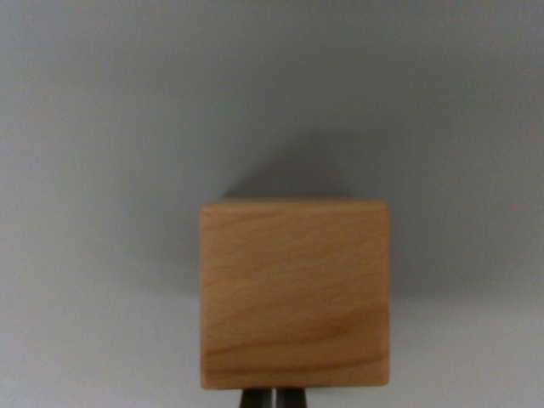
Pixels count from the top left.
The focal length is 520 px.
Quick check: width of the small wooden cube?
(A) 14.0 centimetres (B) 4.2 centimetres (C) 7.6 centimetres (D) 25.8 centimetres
(B)
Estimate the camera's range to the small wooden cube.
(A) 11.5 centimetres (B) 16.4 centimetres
(A)
